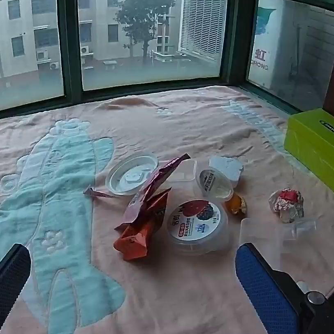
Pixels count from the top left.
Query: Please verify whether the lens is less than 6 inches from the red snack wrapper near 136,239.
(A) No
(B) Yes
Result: A
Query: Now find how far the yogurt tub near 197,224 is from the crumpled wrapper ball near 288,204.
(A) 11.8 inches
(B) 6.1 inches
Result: B
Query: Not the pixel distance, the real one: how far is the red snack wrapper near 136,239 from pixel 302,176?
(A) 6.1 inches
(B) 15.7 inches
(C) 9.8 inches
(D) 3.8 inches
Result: B
